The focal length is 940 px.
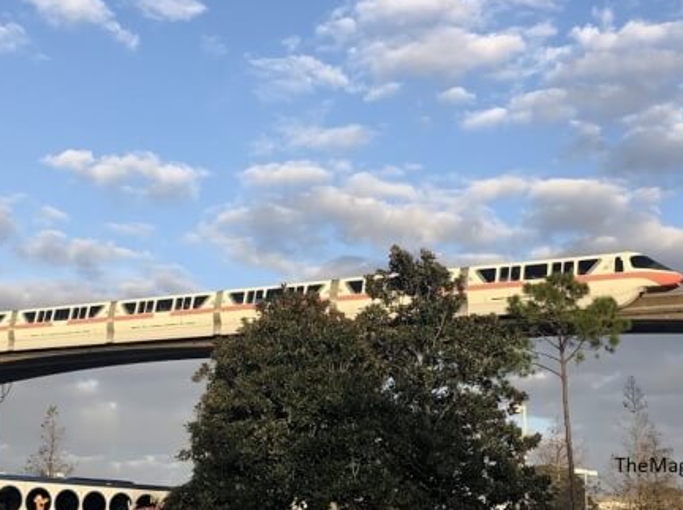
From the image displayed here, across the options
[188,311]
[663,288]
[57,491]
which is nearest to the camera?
[57,491]

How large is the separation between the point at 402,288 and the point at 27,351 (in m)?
53.8

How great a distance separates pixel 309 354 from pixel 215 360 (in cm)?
332

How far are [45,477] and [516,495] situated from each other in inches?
534

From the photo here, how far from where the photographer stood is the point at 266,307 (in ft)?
95.9

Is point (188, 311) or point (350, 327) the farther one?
point (188, 311)

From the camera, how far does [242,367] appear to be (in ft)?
92.3

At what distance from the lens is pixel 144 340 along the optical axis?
2746 inches

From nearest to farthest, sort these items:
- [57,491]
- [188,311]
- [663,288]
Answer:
1. [57,491]
2. [663,288]
3. [188,311]

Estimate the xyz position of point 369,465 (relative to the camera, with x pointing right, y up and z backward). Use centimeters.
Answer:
(77, -587, -2620)

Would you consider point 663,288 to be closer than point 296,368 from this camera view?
No

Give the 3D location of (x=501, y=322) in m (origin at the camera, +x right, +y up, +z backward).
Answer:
(5.31, -2.25, -30.90)

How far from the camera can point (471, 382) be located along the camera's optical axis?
93.8ft

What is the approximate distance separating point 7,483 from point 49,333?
167 feet

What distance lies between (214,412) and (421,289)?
7525 millimetres

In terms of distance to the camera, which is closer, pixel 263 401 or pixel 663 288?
pixel 263 401

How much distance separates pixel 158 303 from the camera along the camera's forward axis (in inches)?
2735

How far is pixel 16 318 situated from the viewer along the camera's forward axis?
75304 millimetres

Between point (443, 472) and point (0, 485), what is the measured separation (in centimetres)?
1191

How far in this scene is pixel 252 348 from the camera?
28.1 meters

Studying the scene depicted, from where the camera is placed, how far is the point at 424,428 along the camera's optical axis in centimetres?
2717

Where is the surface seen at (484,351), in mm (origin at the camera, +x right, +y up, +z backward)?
(4402, -2970, -28745)

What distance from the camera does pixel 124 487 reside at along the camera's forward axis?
27.7m
